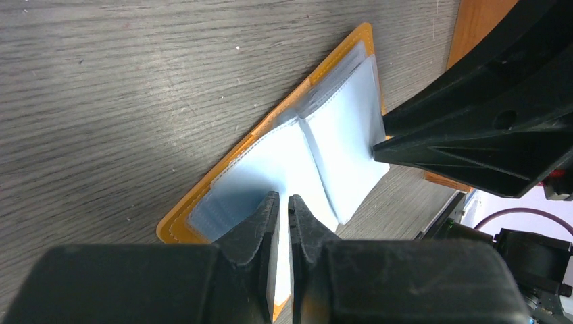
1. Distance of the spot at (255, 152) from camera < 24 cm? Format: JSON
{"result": true}
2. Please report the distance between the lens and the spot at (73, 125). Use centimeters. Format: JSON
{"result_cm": 8.6}
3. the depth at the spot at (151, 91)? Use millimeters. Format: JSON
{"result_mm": 100}
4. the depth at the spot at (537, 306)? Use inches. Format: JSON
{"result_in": 13.0}
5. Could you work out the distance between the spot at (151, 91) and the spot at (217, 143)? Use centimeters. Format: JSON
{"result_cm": 3.4}
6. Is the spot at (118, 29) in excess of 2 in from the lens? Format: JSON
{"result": true}
